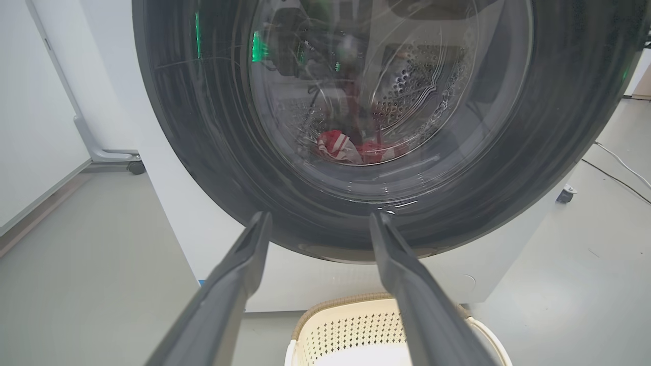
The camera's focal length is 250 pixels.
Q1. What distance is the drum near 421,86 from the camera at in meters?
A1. 0.324 m

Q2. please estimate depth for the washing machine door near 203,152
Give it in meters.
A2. 0.253 m

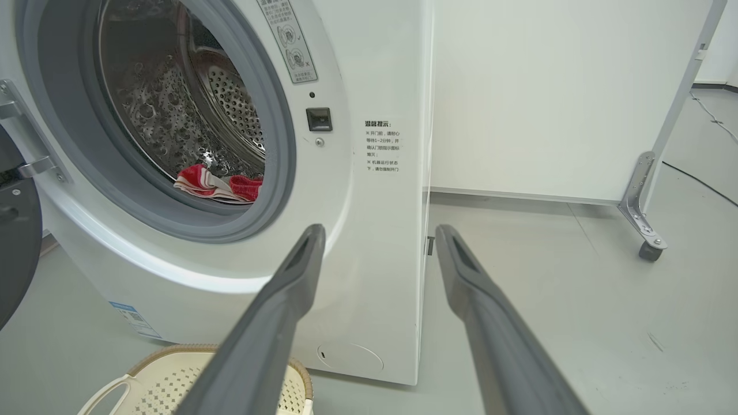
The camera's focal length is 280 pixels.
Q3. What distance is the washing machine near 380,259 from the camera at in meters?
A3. 0.304 m

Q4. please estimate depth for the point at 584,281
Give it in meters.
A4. 0.651 m

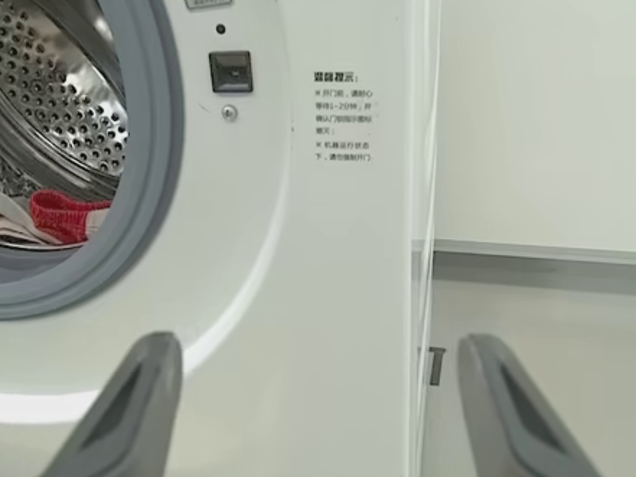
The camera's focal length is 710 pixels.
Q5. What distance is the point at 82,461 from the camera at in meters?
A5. 0.075 m

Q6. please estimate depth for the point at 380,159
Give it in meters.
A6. 0.349 m

